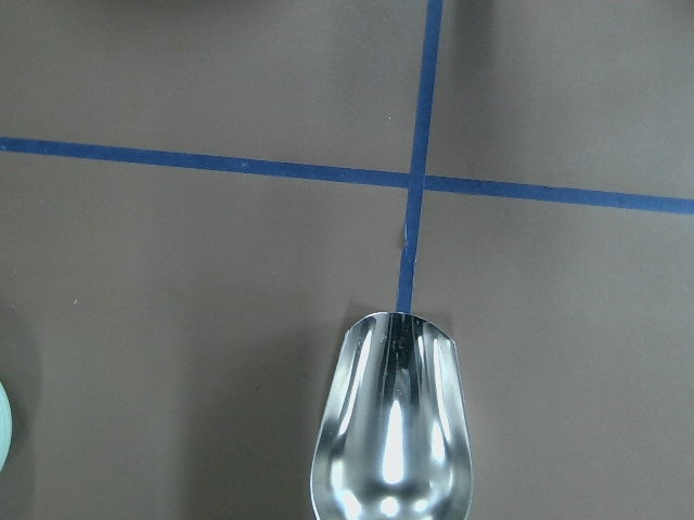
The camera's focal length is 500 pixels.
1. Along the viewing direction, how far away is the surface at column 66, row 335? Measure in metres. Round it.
0.35 m
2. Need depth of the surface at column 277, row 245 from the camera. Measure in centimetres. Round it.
34 cm
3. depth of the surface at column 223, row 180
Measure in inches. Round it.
13 in
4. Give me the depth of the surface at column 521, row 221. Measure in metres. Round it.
0.34 m
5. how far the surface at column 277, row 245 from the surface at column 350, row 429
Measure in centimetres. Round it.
13 cm
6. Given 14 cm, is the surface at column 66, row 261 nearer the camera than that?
no
